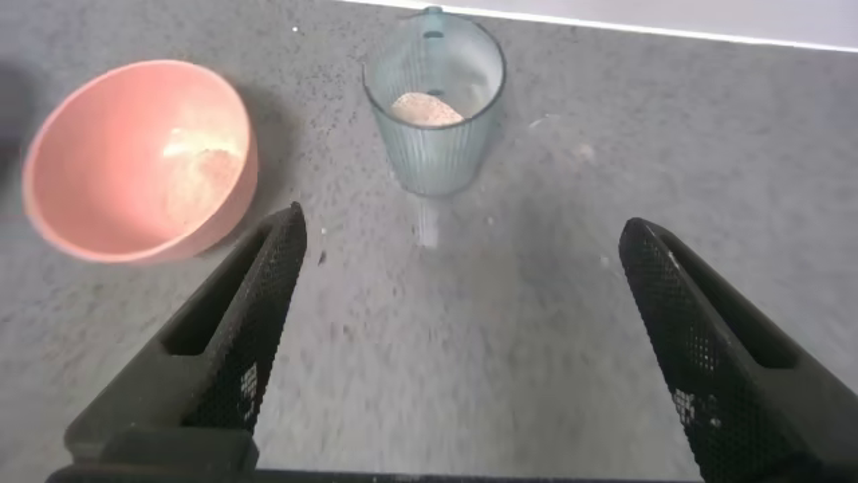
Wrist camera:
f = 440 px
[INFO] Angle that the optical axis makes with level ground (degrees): 70 deg
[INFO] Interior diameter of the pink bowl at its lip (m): 0.137m
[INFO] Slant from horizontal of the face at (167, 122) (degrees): 79 deg
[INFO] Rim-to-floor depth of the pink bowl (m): 0.065m
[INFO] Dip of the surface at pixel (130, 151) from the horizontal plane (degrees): 60 deg
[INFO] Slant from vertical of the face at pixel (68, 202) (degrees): 24 deg
